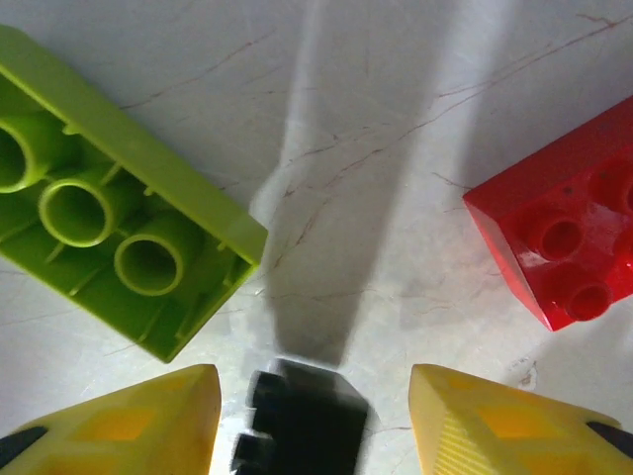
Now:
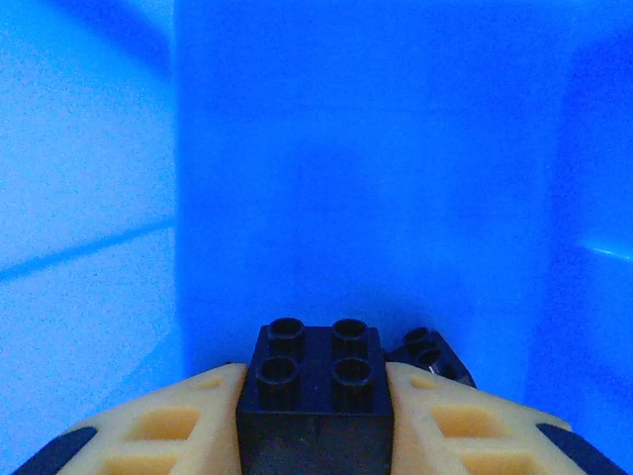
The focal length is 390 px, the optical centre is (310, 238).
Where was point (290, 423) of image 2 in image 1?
moved
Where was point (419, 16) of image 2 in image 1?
out of view
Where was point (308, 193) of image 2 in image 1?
out of view
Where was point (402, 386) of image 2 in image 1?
on the gripper
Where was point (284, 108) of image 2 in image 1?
out of view
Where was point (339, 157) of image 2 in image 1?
out of view
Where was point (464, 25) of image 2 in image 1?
out of view
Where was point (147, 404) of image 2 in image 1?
on the gripper
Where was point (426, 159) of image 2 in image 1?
out of view
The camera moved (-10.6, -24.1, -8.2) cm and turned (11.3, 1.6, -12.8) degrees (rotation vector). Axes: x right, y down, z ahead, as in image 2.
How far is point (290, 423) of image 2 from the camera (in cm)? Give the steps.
Match in image 1: it moved, so can't triangulate
Depth ≈ 7.3 cm
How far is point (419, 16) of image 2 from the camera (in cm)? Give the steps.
Match in image 1: out of view, so can't triangulate
Depth ≈ 11.7 cm
